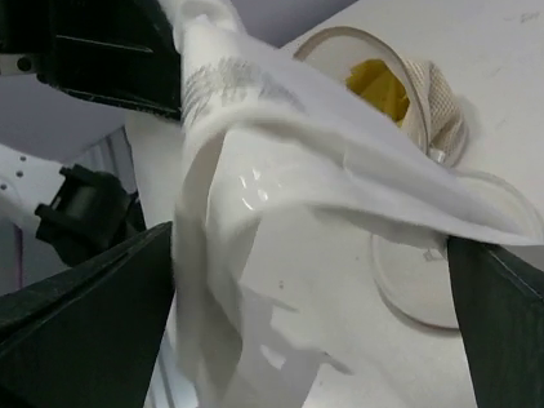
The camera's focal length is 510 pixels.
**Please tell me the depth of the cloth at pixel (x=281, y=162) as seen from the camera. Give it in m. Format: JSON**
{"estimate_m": 0.122}

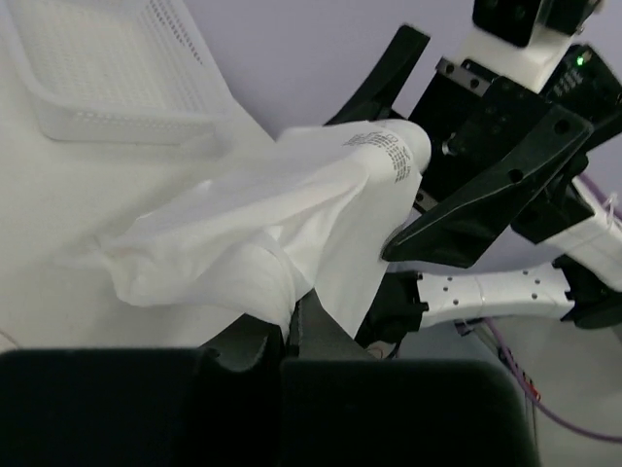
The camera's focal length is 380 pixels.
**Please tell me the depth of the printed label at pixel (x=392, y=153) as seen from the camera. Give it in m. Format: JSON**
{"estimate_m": 0.168}

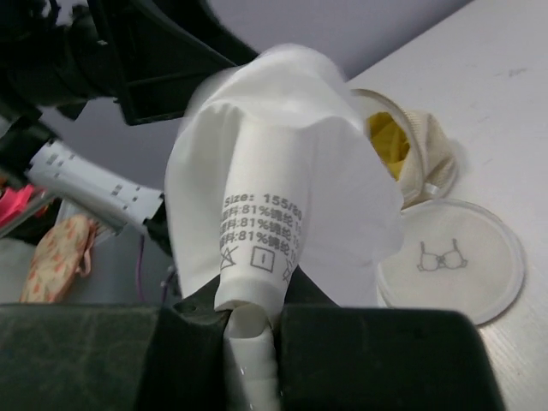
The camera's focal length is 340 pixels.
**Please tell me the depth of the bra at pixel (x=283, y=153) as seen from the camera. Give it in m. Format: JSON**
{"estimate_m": 0.097}

